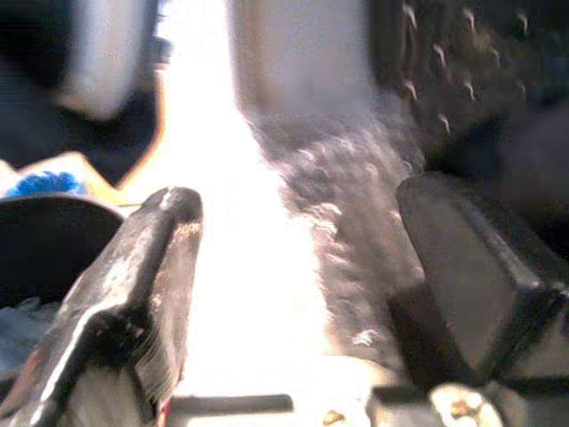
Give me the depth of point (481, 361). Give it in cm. Estimated at 6.8cm.
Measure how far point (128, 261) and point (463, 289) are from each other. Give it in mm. ~65mm
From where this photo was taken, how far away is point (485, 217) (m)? It's roughly 0.069m from the lens.
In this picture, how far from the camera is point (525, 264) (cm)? It's about 6.0cm away.
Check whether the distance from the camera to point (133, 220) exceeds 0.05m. Yes.
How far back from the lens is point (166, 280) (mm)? Estimated at 63mm.
